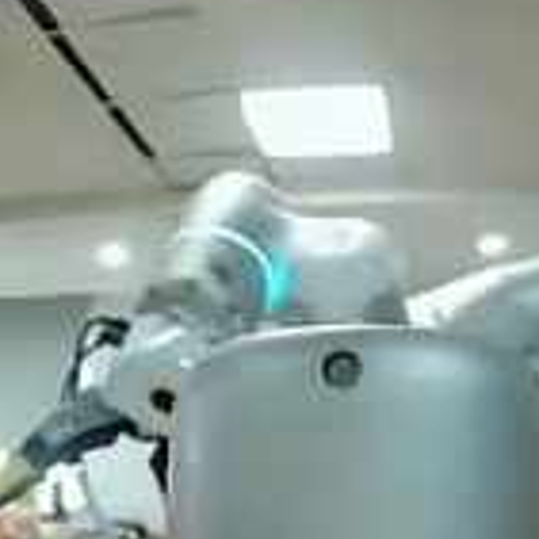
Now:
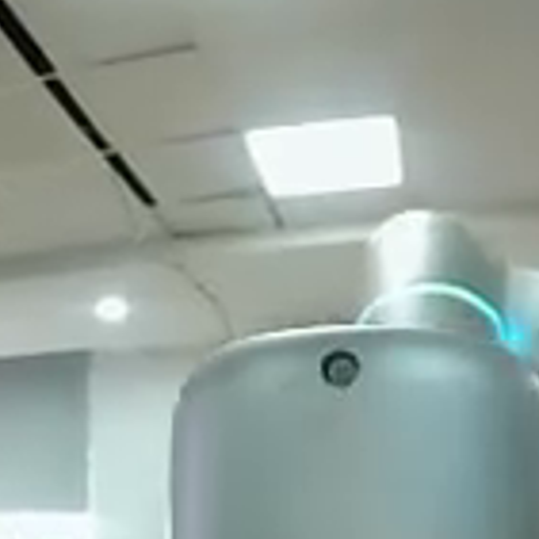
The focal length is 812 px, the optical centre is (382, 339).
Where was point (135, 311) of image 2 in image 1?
[134, 259]
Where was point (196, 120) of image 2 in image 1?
[194, 79]
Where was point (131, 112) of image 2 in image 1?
[132, 70]
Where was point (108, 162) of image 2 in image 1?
[111, 115]
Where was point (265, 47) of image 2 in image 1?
[258, 16]
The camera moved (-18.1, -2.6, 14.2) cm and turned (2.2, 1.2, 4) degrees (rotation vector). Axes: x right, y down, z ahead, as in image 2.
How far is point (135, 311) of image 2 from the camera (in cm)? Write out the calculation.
Match in image 1: (134, 259)
Lens distortion: too large to triangulate
Estimated depth ≈ 480.2 cm
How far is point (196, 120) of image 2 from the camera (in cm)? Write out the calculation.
Match in image 1: (194, 79)
Lens distortion: too large to triangulate
Estimated depth ≈ 299.7 cm
